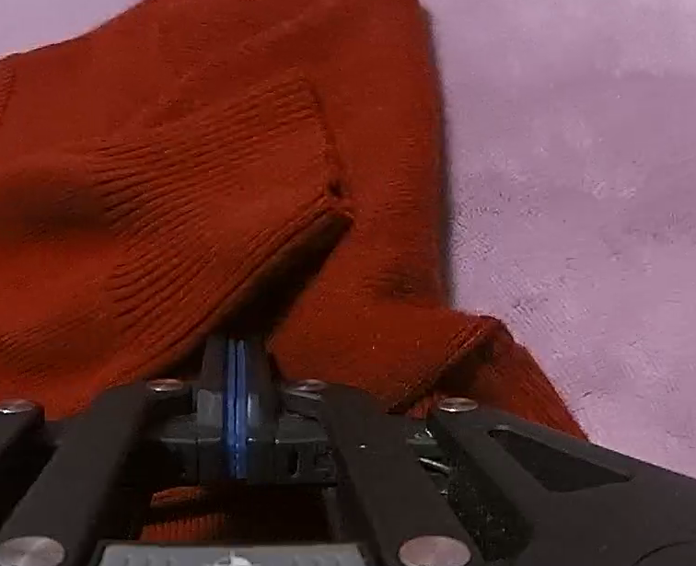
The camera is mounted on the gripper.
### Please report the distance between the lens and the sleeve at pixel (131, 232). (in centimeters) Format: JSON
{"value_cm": 19}

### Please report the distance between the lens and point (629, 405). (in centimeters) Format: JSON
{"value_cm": 13}

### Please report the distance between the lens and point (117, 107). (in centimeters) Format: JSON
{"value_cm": 23}

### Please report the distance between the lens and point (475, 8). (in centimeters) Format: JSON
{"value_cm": 21}

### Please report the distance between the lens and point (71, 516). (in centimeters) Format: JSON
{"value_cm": 6}

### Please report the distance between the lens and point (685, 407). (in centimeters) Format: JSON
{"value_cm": 13}

